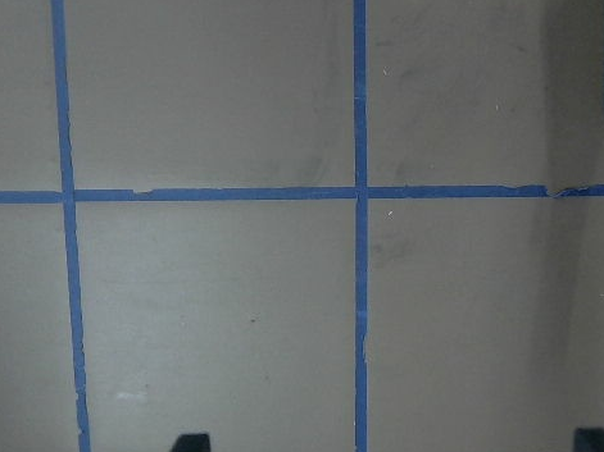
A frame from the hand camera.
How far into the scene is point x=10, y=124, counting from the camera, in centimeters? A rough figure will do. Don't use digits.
fifty-one centimetres
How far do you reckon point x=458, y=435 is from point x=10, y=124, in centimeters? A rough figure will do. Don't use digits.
forty-six centimetres
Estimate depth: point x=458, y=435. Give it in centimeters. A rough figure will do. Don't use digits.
fifty-one centimetres
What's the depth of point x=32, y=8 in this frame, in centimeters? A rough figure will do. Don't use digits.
forty-nine centimetres
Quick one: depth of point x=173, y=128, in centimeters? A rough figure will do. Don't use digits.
fifty centimetres
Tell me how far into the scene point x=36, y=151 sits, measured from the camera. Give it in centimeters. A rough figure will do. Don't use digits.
fifty-one centimetres
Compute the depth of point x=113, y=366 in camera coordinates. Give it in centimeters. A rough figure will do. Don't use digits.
fifty-three centimetres
